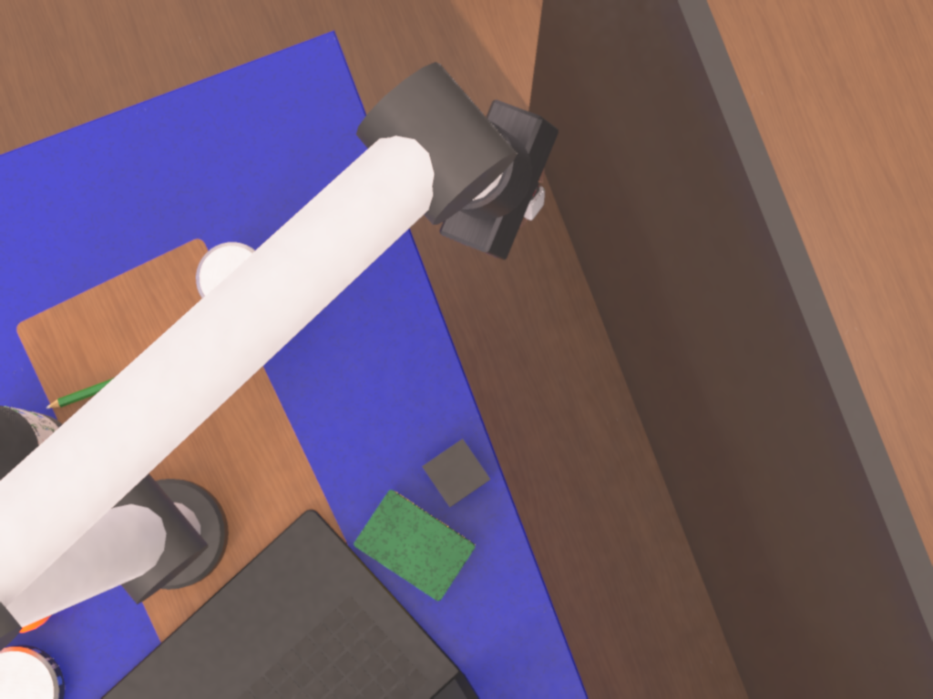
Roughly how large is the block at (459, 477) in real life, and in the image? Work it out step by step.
Actual size ≈ 4.7 cm
Edges: (442, 452), (470, 493)
Size in pixels = sqrt((470 - 442)^2 + (493 - 452)^2) = 50 px
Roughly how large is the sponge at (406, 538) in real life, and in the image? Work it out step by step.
Actual size ≈ 9.8 cm
Edges: (372, 516), (457, 573)
Size in pixels = sqrt((457 - 372)^2 + (573 - 516)^2) = 102 px
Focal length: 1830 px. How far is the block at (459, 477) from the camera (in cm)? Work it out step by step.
Distance = focal length * actual size / size in pixels = 1830 * 4.7 / 50 = 172.0 cm
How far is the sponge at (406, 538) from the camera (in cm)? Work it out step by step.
Distance = focal length * actual size / size in pixels = 1830 * 9.8 / 102 = 175.8 cm
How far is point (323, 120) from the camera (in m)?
1.823
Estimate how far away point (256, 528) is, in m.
1.787
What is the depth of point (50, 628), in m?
1.782
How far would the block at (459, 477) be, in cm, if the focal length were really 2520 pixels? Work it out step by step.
Distance = focal length * actual size / size in pixels = 2520 * 4.7 / 50 = 236.9 cm
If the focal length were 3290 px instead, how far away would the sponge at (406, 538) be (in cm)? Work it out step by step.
Distance = focal length * actual size / size in pixels = 3290 * 9.8 / 102 = 316.1 cm
